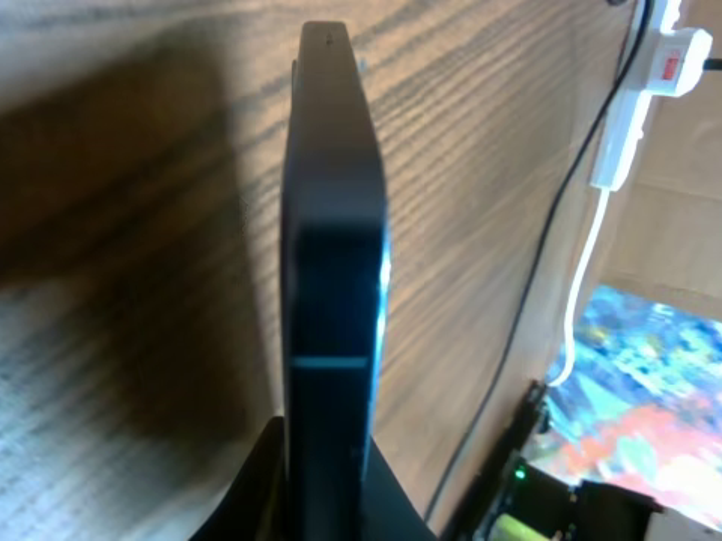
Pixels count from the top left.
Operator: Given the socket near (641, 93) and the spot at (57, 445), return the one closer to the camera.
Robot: The spot at (57, 445).
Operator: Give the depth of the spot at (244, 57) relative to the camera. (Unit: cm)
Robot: About 11.0 cm.
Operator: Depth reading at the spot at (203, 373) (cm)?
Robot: About 13.2 cm.
